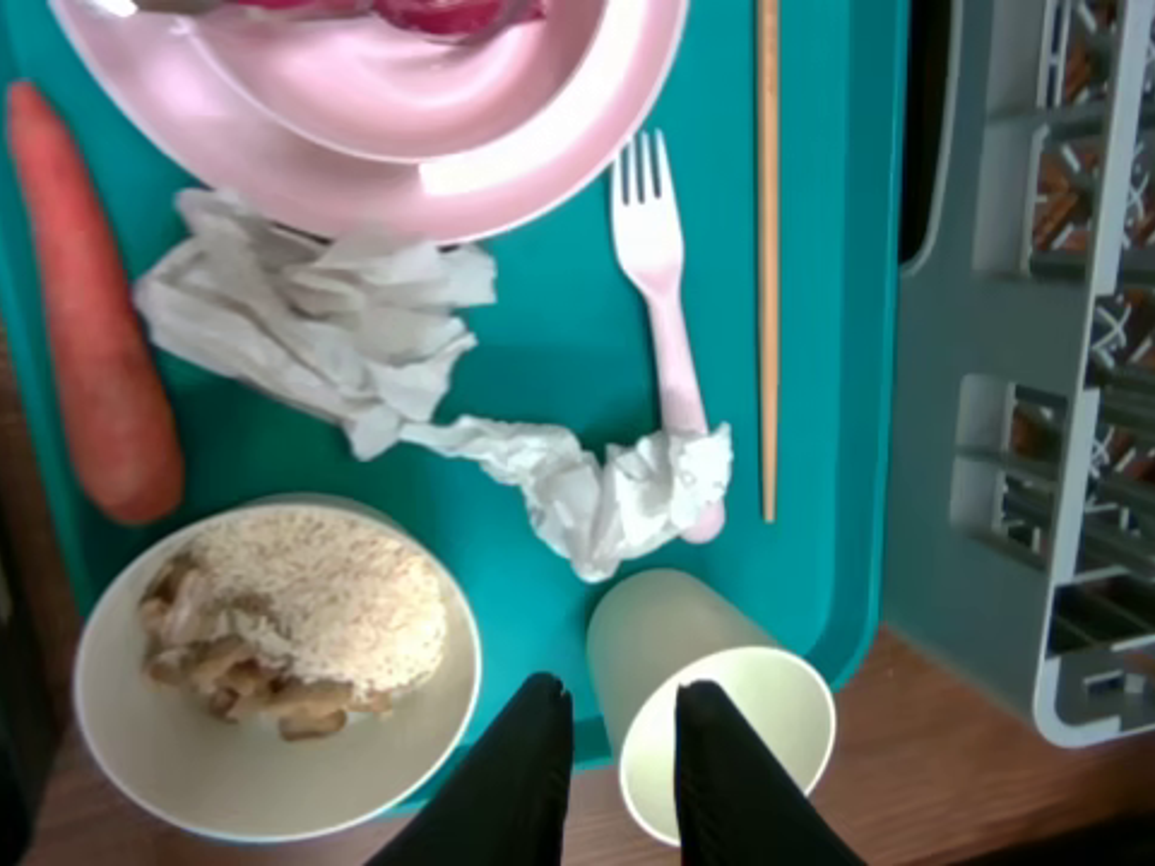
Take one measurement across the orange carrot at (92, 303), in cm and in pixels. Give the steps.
Actual span ≈ 12.7 cm
Edge pixels: (47, 101), (141, 523)
Span in pixels = √((141 − 47)² + (523 − 101)²) = 432 px
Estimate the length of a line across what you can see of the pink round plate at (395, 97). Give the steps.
Actual span ≈ 9.8 cm
Edge pixels: (238, 89), (568, 78)
Span in pixels = √((568 − 238)² + (89 − 78)²) = 330 px
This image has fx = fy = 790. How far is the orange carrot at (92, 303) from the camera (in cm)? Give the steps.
Distance = focal length × actual span / span in pixels = 790 × 12.7 / 432 = 23.2 cm
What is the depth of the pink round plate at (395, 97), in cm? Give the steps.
Distance = focal length × actual span / span in pixels = 790 × 9.8 / 330 = 23.5 cm
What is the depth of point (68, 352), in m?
0.226
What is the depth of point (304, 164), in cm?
24.2
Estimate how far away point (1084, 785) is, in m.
0.447
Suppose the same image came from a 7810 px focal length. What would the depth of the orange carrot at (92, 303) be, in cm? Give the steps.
Distance = focal length × actual span / span in pixels = 7810 × 12.7 / 432 = 229.6 cm
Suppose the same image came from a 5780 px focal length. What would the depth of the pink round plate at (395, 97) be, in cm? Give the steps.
Distance = focal length × actual span / span in pixels = 5780 × 9.8 / 330 = 171.6 cm
